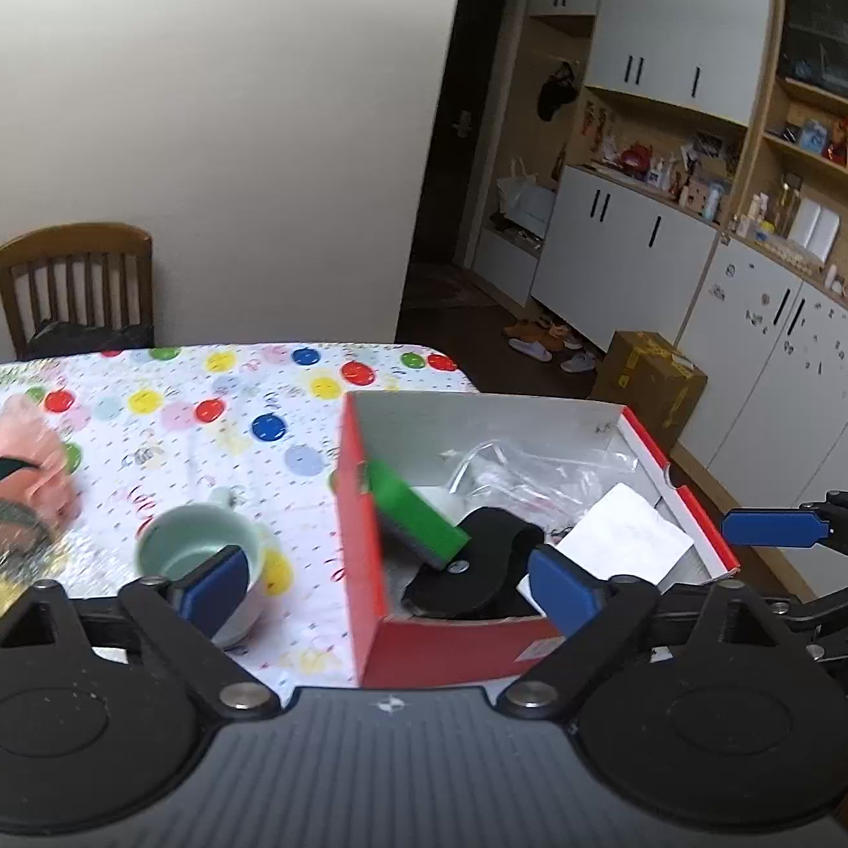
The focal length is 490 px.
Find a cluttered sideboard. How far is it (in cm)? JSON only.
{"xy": [743, 222], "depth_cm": 142.8}
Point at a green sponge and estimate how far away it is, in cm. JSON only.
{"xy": [402, 511], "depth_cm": 31.9}
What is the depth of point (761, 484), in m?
1.474
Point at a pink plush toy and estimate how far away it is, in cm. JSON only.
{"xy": [22, 434], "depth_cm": 31.4}
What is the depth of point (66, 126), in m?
0.786
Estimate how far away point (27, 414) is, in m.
0.326
